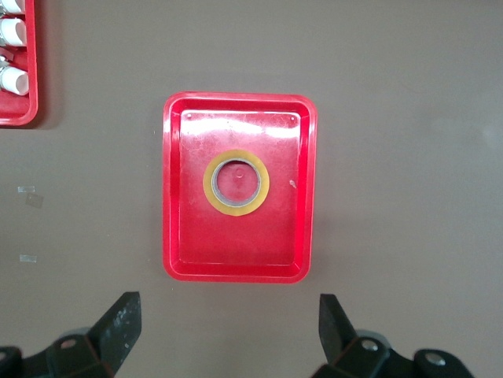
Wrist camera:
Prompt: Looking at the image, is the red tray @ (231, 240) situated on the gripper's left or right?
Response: left

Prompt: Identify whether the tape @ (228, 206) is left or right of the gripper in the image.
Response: Easy: left.

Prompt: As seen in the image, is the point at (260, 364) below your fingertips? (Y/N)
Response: Y.

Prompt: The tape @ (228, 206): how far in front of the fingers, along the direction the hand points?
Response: Close to 353 millimeters.

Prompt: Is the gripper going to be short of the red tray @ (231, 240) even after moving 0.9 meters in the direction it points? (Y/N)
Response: N

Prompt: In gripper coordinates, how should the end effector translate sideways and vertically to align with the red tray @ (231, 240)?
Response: It's 27 millimeters to the left and 81 millimeters down.

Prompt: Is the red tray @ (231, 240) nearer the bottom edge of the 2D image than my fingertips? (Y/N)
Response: N.

